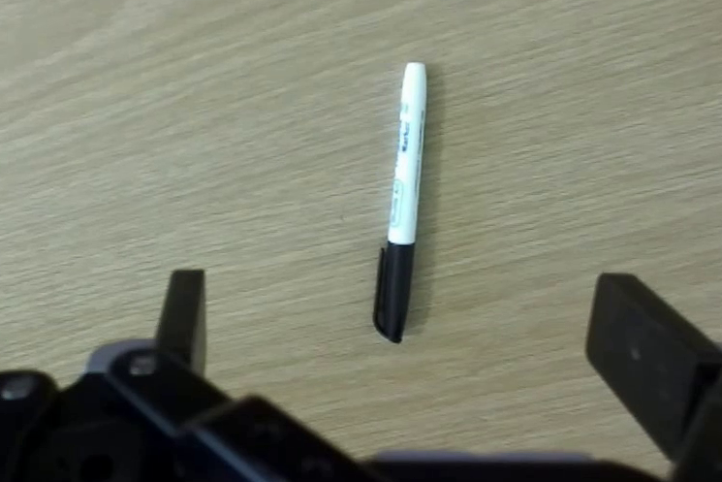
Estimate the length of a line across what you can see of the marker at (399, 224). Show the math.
Physical span ≈ 13.7 cm
Opposite edges: (387, 338), (416, 63)
Span in the image = sqrt((416 - 387)^2 + (338 - 63)^2) = 277 px
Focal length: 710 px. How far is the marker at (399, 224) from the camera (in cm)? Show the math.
Distance = focal length * physical span / span in the image = 710 * 13.7 / 277 = 35.1 cm
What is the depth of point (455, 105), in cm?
34.2
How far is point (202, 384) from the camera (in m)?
0.11
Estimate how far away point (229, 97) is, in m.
0.34
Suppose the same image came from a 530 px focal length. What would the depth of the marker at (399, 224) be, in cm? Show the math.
Distance = focal length * physical span / span in the image = 530 * 13.7 / 277 = 26.2 cm
